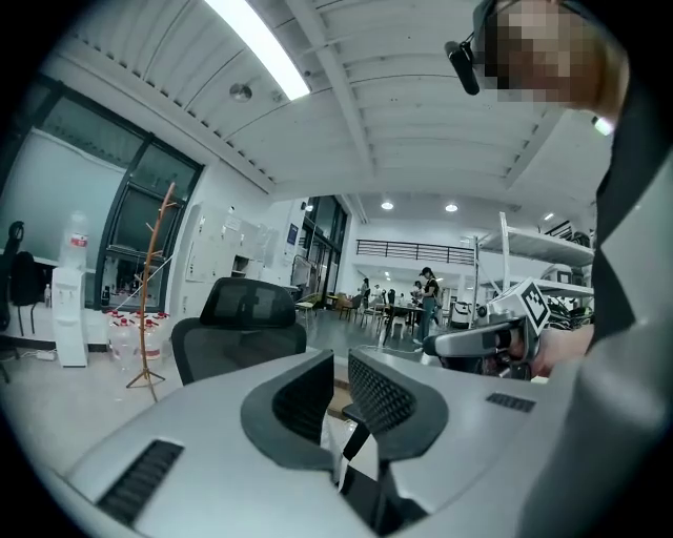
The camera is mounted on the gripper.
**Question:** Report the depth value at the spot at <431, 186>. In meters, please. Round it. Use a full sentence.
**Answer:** Along the camera's viewing axis, the spot at <431, 186> is 1.65 m out.

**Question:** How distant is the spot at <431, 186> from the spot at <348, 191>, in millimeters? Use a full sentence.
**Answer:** The vector from the spot at <348, 191> to the spot at <431, 186> has a length of 1096 mm.

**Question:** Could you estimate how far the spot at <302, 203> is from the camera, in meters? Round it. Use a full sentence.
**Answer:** Looking through the camera, the spot at <302, 203> is about 3.46 m away.

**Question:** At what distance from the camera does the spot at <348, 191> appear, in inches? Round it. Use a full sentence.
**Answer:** The spot at <348, 191> appears at a camera distance of 83 in.

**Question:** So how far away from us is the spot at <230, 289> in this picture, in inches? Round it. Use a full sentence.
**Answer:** The spot at <230, 289> appears at a camera distance of 19 in.

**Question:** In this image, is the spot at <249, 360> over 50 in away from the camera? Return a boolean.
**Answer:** False

